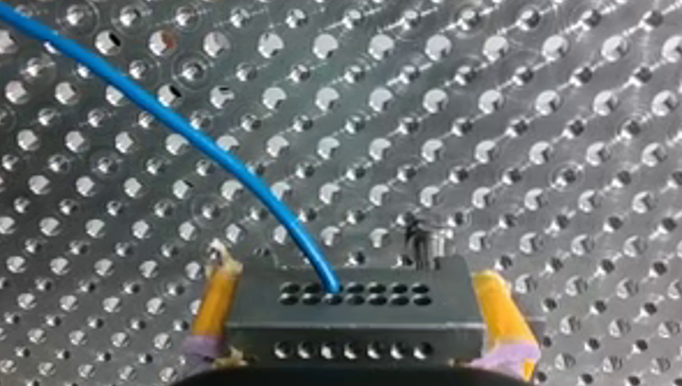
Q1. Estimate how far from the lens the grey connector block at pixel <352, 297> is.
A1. The range from the camera to the grey connector block at pixel <352, 297> is 117 mm.

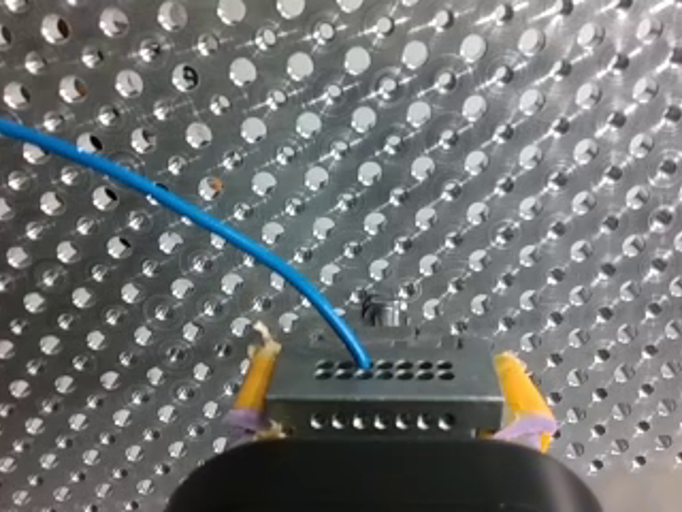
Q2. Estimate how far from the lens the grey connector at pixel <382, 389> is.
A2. The range from the camera to the grey connector at pixel <382, 389> is 112 mm.

